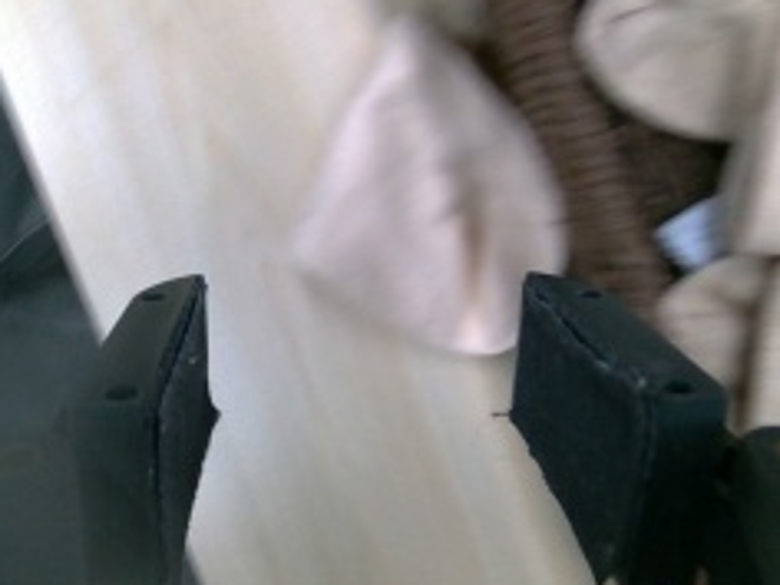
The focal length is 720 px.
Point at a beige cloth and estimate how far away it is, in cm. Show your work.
Position in the image: (431, 226)
Edge pixels: (336, 139), (563, 253)
Size in the image = √((563 - 336)² + (253 - 139)²) = 254 px
Physical size ≈ 8.6 cm
Depth = focal length × physical size / size in the image = 720 × 8.6 / 254 = 24.4 cm
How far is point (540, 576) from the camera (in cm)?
26.6
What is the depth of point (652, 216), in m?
0.23
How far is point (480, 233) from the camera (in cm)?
24.8
